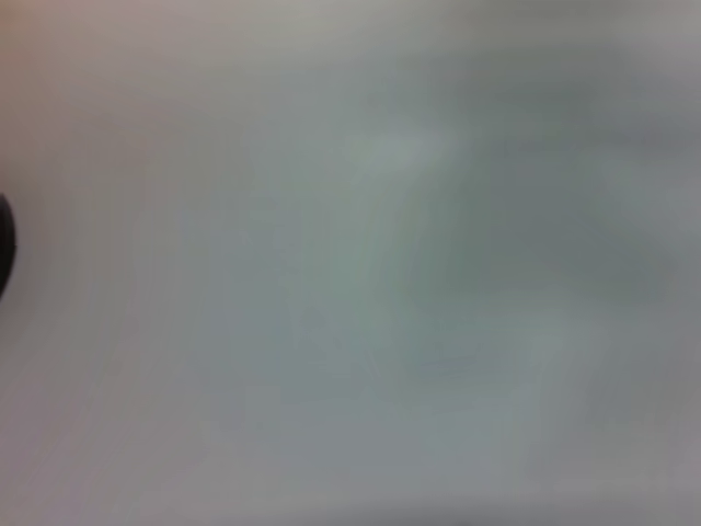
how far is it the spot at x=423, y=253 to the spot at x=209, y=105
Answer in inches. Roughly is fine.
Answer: Roughly 4 inches.
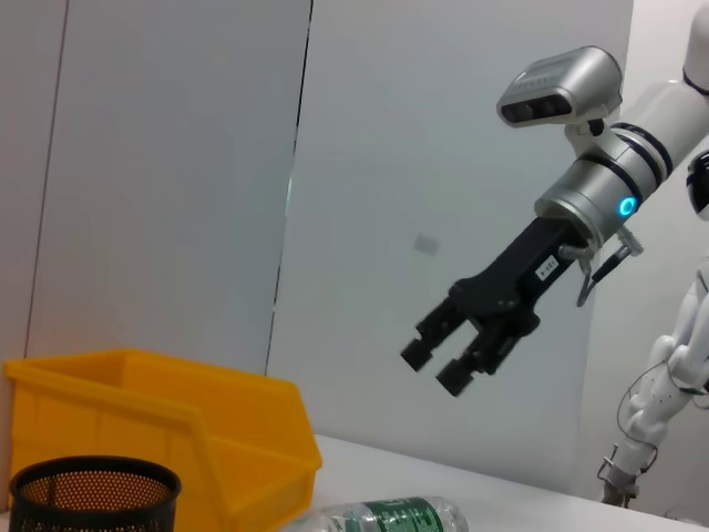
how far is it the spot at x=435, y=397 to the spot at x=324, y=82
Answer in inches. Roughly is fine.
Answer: Roughly 17 inches.
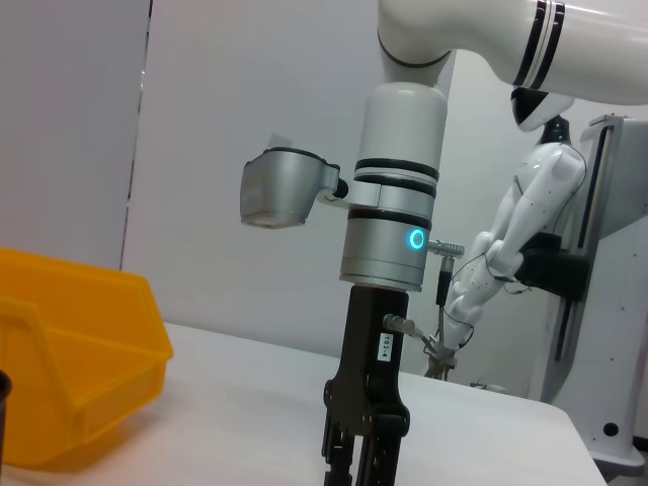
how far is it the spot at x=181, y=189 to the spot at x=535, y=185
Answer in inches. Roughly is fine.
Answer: Roughly 54 inches.
